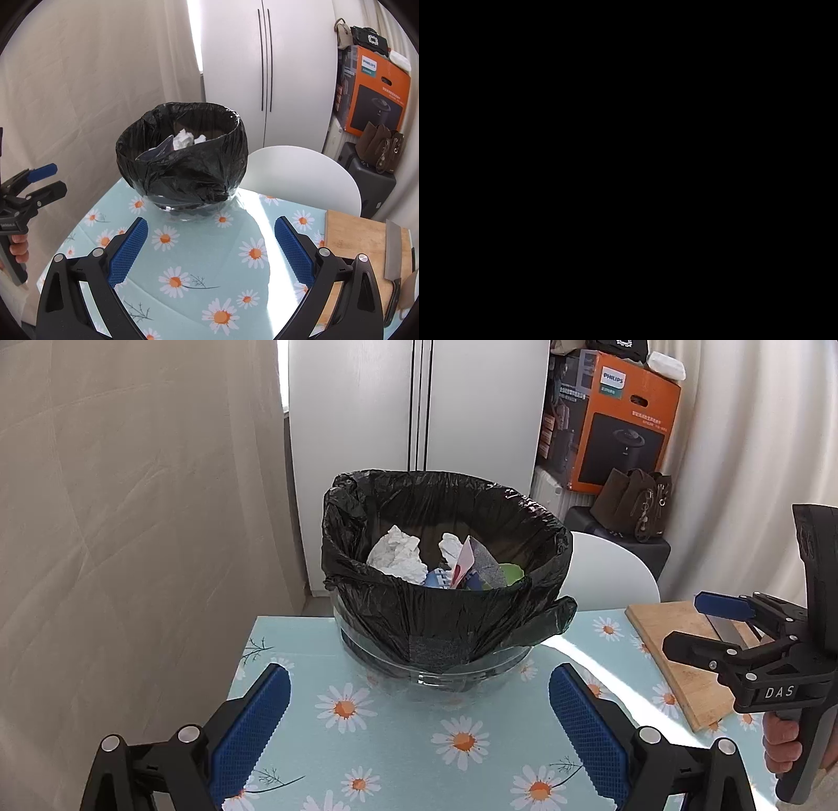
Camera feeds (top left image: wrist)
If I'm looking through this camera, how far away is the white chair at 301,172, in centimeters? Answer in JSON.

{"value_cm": 38.0}

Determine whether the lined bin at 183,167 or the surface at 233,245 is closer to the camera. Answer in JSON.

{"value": "lined bin at 183,167"}

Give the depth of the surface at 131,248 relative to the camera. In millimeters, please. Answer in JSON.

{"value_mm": 80}

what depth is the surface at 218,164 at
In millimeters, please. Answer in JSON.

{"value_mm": 228}

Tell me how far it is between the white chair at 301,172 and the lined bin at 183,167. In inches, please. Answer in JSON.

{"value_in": 13.0}

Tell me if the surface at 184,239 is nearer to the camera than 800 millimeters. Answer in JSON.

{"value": true}

